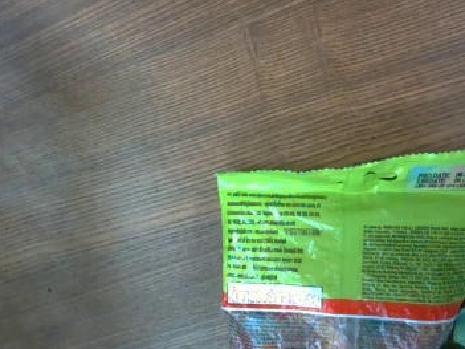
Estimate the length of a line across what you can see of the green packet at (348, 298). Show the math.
True size ≈ 12.3 cm
Endpoints: (223, 301), (463, 297)
Apparent size = sqrt((463 - 223)^2 + (301 - 297)^2) = 240 px
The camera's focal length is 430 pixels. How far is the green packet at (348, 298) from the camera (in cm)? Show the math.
Distance = focal length * true size / apparent size = 430 * 12.3 / 240 = 22.0 cm
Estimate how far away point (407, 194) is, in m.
0.214
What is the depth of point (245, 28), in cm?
24.1
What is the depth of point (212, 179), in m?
0.254
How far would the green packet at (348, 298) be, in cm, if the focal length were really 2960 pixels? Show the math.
Distance = focal length * true size / apparent size = 2960 * 12.3 / 240 = 151.7 cm
